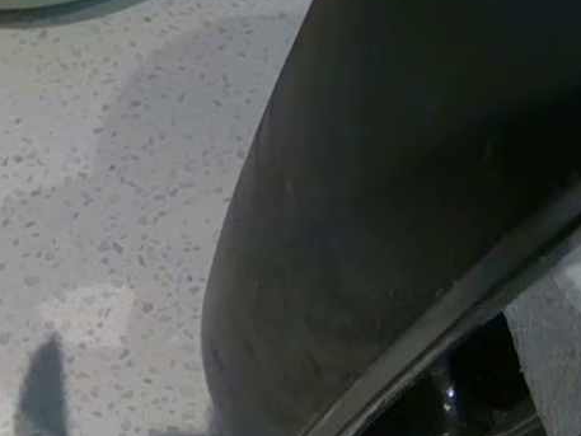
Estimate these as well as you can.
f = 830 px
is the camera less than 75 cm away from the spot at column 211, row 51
Yes.
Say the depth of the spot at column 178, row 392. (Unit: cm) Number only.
26.8
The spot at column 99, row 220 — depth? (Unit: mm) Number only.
298
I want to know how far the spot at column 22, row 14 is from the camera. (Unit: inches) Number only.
13.3
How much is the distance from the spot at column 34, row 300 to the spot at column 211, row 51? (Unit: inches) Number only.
5.4
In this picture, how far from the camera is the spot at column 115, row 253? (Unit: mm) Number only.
293
